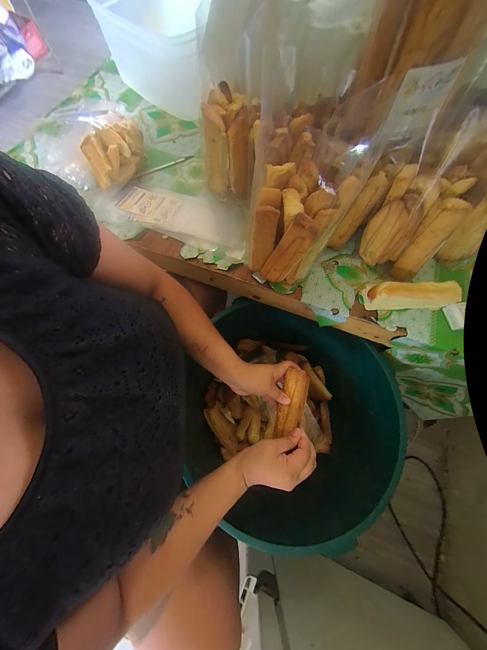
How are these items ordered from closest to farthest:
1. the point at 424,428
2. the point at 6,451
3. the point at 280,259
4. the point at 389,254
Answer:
the point at 6,451, the point at 280,259, the point at 389,254, the point at 424,428

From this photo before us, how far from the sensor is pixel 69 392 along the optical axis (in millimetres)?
148

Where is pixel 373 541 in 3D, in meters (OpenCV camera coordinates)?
(0.446, 0.743, 0.751)

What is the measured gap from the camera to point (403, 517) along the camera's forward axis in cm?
77.3

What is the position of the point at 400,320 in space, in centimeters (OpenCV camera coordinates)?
(27.5, -0.9, 38.3)

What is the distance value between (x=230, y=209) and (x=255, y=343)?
399 millimetres

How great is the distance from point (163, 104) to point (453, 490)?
4.979 ft

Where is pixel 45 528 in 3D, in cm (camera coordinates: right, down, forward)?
(-11.3, 11.6, 12.5)

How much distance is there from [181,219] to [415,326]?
48.7 centimetres

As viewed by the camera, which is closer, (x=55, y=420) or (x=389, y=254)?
(x=55, y=420)

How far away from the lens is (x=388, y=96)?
0.258 meters

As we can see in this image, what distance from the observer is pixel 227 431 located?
2.024 ft

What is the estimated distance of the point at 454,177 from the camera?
310 millimetres

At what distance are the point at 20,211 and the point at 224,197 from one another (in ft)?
1.289

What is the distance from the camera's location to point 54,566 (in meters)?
0.126

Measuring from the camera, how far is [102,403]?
0.161m

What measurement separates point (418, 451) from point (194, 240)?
109.6 cm

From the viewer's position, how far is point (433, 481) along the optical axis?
822 millimetres

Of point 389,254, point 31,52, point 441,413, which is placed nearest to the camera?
point 389,254

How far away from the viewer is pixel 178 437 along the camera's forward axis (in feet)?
0.740

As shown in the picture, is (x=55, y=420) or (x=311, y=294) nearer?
(x=55, y=420)

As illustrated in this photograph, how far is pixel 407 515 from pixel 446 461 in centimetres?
24.8
